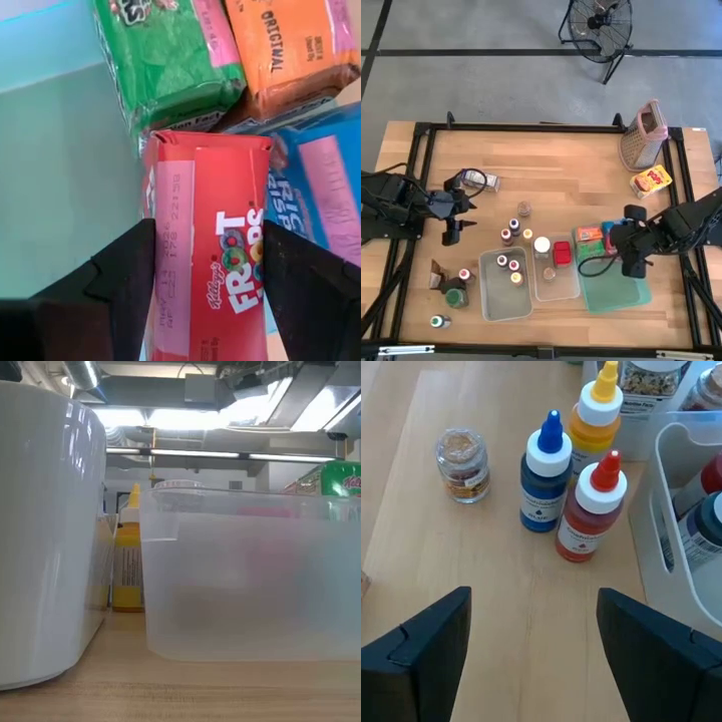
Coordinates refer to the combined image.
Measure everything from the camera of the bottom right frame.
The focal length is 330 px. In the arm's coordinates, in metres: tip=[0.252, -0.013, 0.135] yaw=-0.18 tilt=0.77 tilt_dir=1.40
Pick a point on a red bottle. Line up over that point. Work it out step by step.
Red bottle: at (589, 511)
Going straight down, the gripper lands at: (520, 650)
Gap right in the picture ≈ 0.039 m
Gap up in the picture ≈ 0.068 m
Picture right, in the arm's axes = (cos(yaw), sin(yaw)) = (cos(-0.18), sin(-0.18)) = (0.984, -0.179)
Picture up, in the arm's axes = (-sin(yaw), cos(yaw)) = (0.179, 0.984)
Move = gap right × picture right + gap up × picture up = 0.039 × (0.984, -0.179) + 0.068 × (0.179, 0.984) = (0.051, 0.060) m
New position = tip + move = (0.252, -0.013) + (0.051, 0.060) = (0.303, 0.047) m
Distance to move = √(0.051² + 0.060²) = 0.079 m
Lined up already (within 0.02 m)? 0.079 ≥ 0.02, so no
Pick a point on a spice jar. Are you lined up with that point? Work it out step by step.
Spice jar: at (461, 461)
Going straight down, the gripper lands at: (520, 650)
Gap right in the picture ≈ -0.043 m
Gap up in the picture ≈ 0.127 m
Picture right, in the arm's axes = (cos(yaw), sin(yaw)) = (cos(-0.18), sin(-0.18)) = (0.984, -0.179)
Picture up, in the arm's axes = (-sin(yaw), cos(yaw)) = (0.179, 0.984)
Move = gap right × picture right + gap up × picture up = -0.043 × (0.984, -0.179) + 0.127 × (0.179, 0.984) = (-0.020, 0.133) m
New position = tip + move = (0.252, -0.013) + (-0.020, 0.133) = (0.232, 0.120) m
Distance to move = √((-0.020)² + 0.133²) = 0.134 m
Lined up (within 0.02 m)? 0.134 ≥ 0.02, so no
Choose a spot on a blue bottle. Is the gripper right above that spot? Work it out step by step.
Blue bottle: at (542, 476)
Going straight down, the gripper lands at: (520, 650)
Gap right in the picture ≈ 0.013 m
Gap up in the picture ≈ 0.094 m
Picture right, in the arm's axes = (cos(yaw), sin(yaw)) = (cos(-0.18), sin(-0.18)) = (0.984, -0.179)
Picture up, in the arm's axes = (-sin(yaw), cos(yaw)) = (0.179, 0.984)
Move = gap right × picture right + gap up × picture up = 0.013 × (0.984, -0.179) + 0.094 × (0.179, 0.984) = (0.030, 0.090) m
New position = tip + move = (0.252, -0.013) + (0.030, 0.090) = (0.282, 0.077) m
Distance to move = √(0.030² + 0.090²) = 0.095 m
Lined up (within 0.02 m)? 0.095 ≥ 0.02, so no
